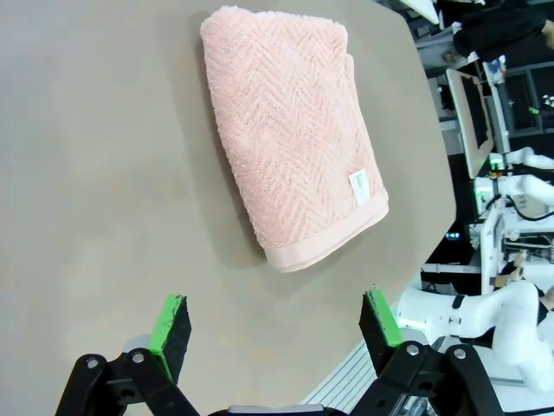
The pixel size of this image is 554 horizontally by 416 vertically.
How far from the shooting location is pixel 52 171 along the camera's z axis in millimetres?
194

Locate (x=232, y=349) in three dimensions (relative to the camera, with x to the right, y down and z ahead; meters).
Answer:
(-0.044, 0.138, 0.295)

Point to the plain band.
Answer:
(329, 247)

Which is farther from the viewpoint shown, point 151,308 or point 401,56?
point 401,56

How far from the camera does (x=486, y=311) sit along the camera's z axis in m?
0.630

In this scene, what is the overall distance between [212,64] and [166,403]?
0.890ft

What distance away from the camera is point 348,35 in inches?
18.92

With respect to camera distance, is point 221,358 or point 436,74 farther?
point 436,74

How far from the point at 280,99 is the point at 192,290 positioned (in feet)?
0.644

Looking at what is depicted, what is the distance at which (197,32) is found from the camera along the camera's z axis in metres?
0.283

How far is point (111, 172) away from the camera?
22.7 centimetres

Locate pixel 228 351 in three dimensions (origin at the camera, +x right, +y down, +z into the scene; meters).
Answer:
(-0.047, 0.138, 0.292)

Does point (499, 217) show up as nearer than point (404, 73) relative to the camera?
No

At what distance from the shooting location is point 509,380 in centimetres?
72.4

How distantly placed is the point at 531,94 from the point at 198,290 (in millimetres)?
4524

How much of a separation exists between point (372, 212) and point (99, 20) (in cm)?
35.9

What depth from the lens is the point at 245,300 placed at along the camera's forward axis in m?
0.310

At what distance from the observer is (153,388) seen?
83 mm
